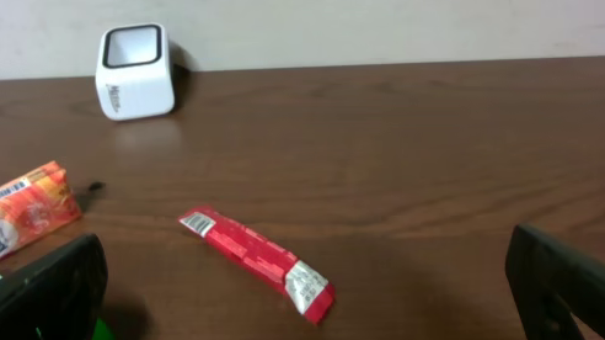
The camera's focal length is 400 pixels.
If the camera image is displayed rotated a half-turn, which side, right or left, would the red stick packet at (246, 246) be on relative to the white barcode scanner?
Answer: left
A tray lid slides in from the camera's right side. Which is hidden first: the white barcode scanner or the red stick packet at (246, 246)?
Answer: the red stick packet
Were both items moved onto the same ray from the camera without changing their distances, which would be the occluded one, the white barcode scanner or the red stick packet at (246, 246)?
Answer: the white barcode scanner
